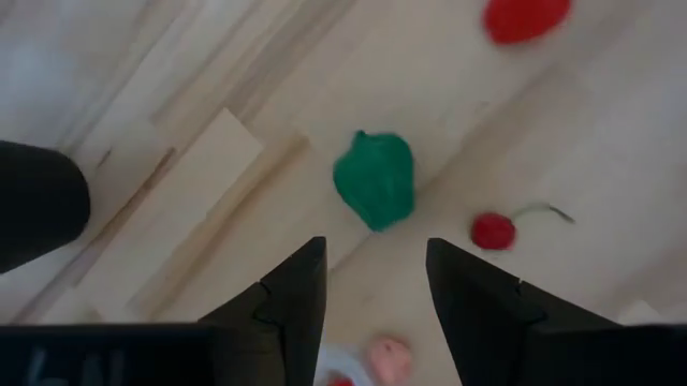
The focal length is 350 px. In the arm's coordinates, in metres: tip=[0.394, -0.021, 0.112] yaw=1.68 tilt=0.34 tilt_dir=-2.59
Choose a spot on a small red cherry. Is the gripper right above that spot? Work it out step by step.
Small red cherry: pixel (492, 232)
Going straight down, the gripper lands at: (388, 221)
Offset right in the image ~ 0.062 m
Offset up in the image ~ -0.008 m
Image right, in the arm's axes = (cos(yaw), sin(yaw)) = (cos(1.68), sin(1.68)) = (-0.109, 0.994)
Image up, in the arm's axes = (-sin(yaw), cos(yaw)) = (-0.994, -0.109)
Move = offset right * image right + offset up * image up = 0.062 * (-0.109, 0.994) + (-0.008) * (-0.994, -0.109) = (0.001, 0.062) m
Goal = tip + move = (0.394, -0.021) + (0.001, 0.062) = (0.395, 0.041) m
Length of the move = sqrt(0.001**2 + 0.062**2) = 0.062 m
Lined up (within 0.02 m)? 0.062 >= 0.02, so no
